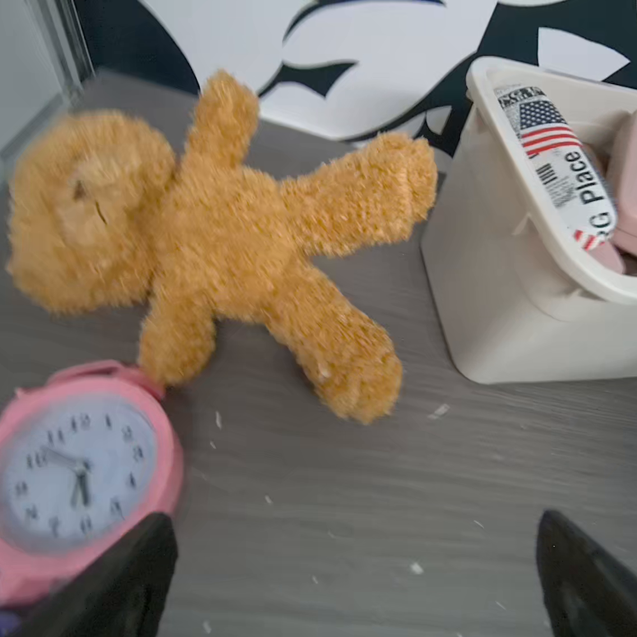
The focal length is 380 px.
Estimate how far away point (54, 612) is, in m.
0.06
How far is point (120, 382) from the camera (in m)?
0.24
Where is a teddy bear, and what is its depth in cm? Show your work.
Location: (132, 225)
Edges: (186, 380), (243, 85)
Span in the image = sqrt((243 - 186)**2 + (380 - 85)**2) = 300 px
Actual span ~ 20.4 cm
Depth = focal length * actual span / span in the image = 380 * 20.4 / 300 = 25.8 cm
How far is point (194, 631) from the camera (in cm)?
22.2
